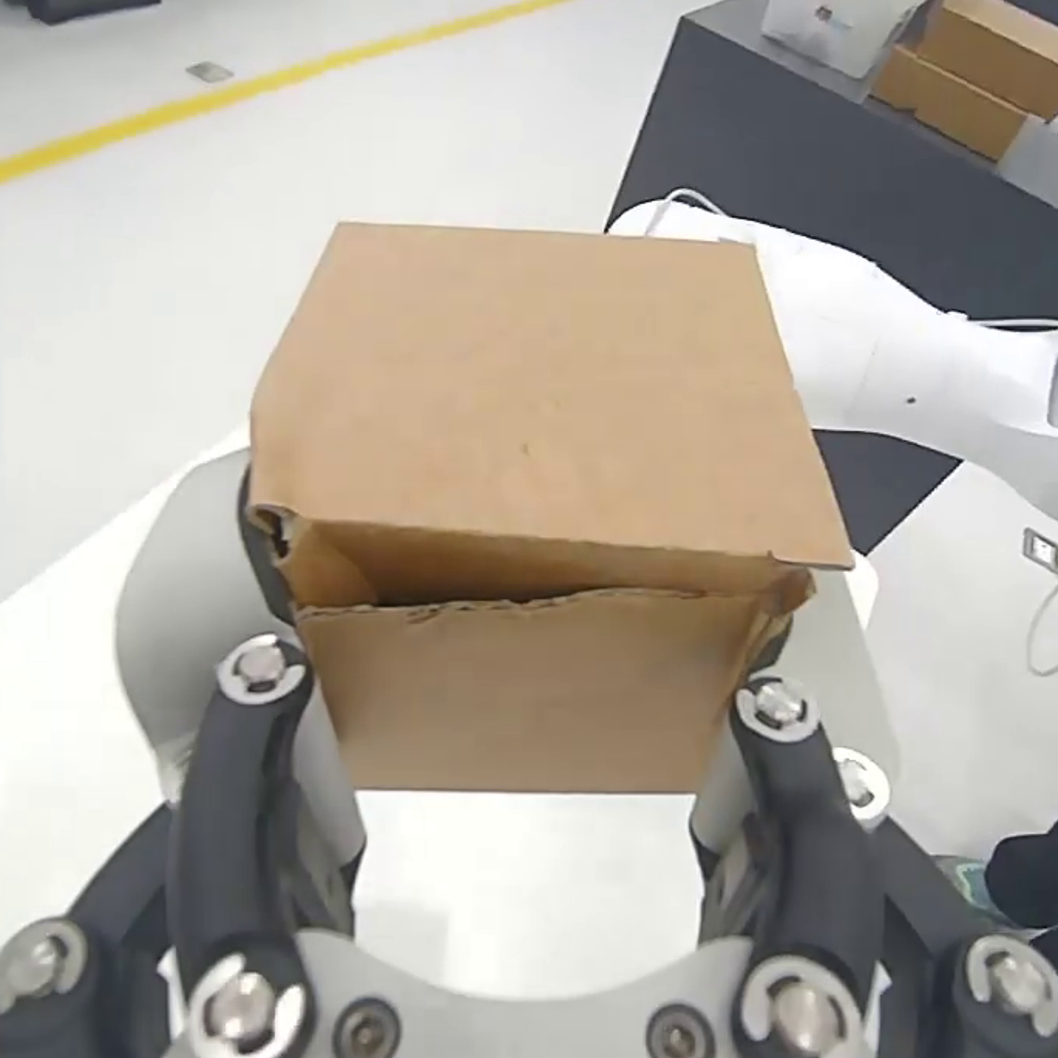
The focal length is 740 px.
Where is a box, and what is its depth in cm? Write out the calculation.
Pixel: (542, 498)
Opposite edges: (250, 504), (839, 515)
Apparent span = sqrt((839 - 250)^2 + (515 - 504)^2) = 589 px
Real span: about 7.7 cm
Depth = focal length * real span / apparent span = 740 * 7.7 / 589 = 9.7 cm
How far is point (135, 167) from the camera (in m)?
2.000
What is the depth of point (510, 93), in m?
2.899
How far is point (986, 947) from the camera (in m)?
0.071
